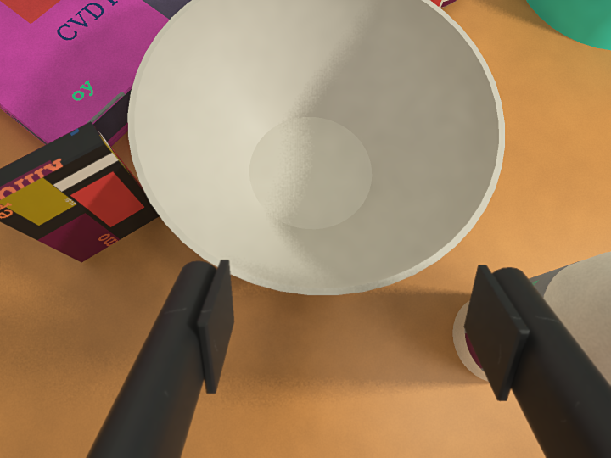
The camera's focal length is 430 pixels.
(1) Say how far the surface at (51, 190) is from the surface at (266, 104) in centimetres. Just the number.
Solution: 11.8
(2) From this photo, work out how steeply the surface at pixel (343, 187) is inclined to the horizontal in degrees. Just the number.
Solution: 0
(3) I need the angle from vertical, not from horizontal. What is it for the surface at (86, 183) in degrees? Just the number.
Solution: 0
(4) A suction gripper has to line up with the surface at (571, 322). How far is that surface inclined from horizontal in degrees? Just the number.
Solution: 74
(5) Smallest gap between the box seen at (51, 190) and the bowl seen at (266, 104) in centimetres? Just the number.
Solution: 0.5
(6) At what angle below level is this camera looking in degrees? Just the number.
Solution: 72
